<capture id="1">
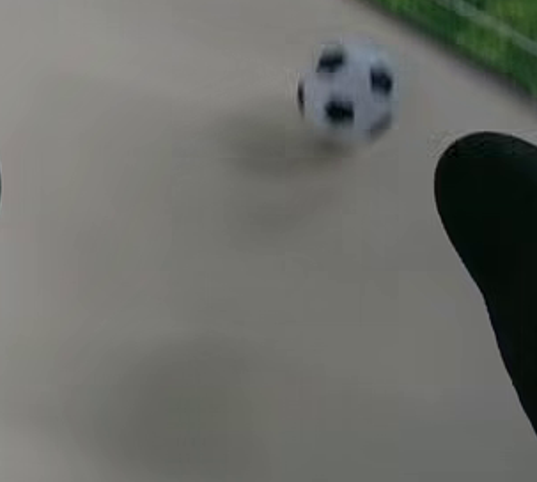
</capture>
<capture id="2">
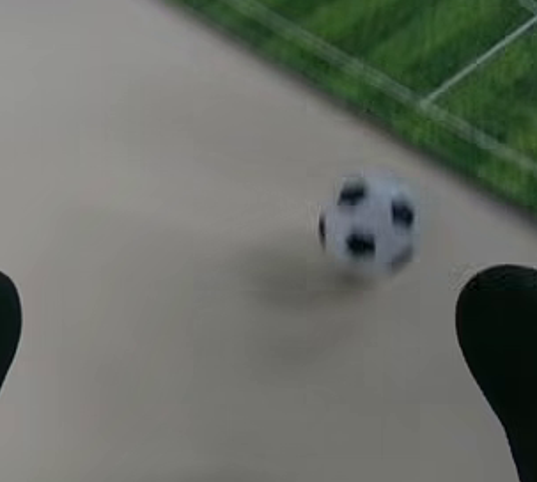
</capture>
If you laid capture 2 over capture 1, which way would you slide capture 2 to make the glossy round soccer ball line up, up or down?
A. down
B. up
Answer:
B
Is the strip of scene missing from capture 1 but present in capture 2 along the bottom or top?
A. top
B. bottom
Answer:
A
